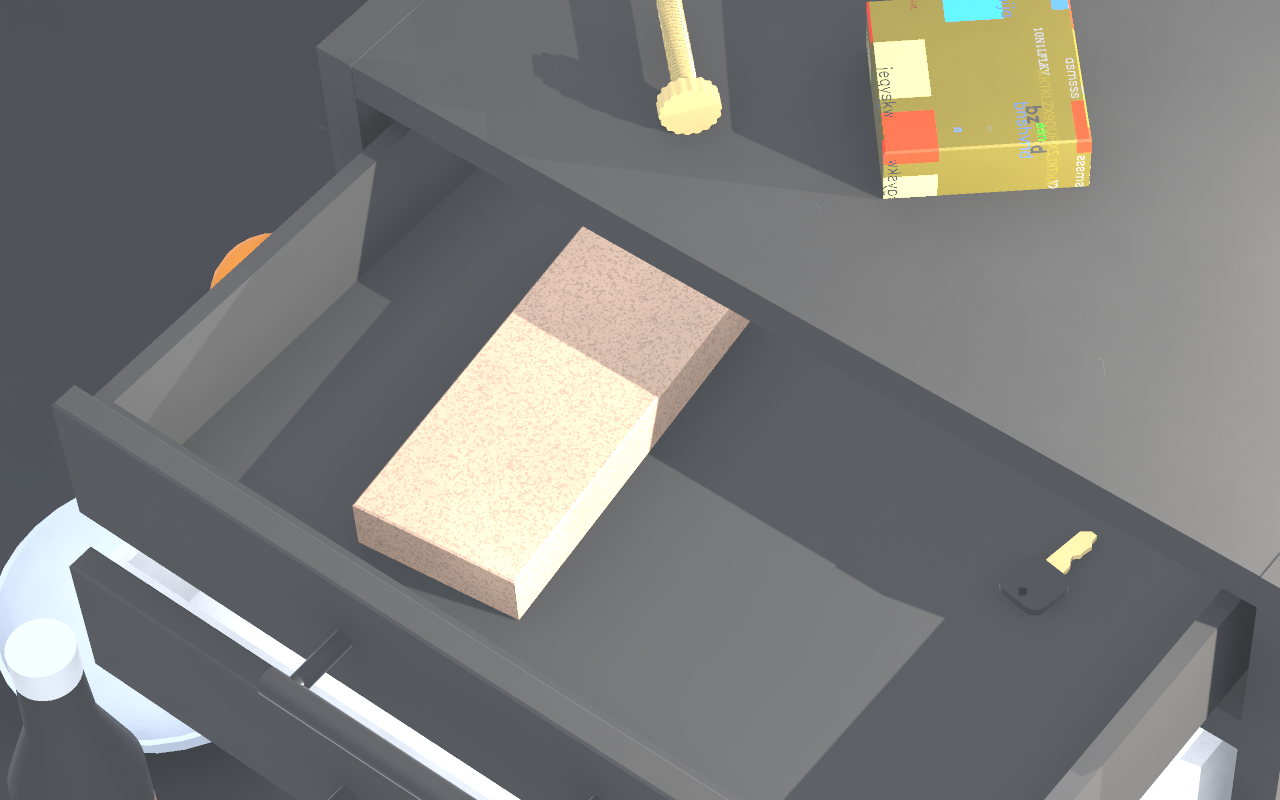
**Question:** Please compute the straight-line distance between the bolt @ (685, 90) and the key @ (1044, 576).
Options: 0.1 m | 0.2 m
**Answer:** 0.2 m

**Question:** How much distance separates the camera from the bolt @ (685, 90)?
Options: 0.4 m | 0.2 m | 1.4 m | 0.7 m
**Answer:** 1.4 m

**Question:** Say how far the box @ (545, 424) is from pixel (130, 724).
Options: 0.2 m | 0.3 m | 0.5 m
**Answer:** 0.5 m

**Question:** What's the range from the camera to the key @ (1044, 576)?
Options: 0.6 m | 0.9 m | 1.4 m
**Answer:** 1.4 m

